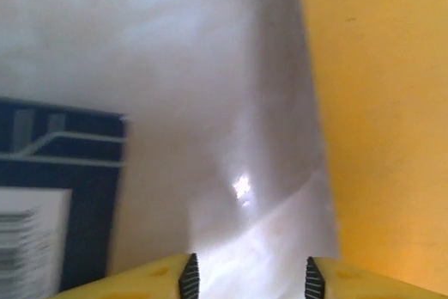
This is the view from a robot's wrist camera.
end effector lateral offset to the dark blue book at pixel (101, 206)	Left by 3.6 cm.
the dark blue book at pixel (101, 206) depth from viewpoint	8.0 cm.
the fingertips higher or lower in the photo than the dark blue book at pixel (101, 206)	Lower.
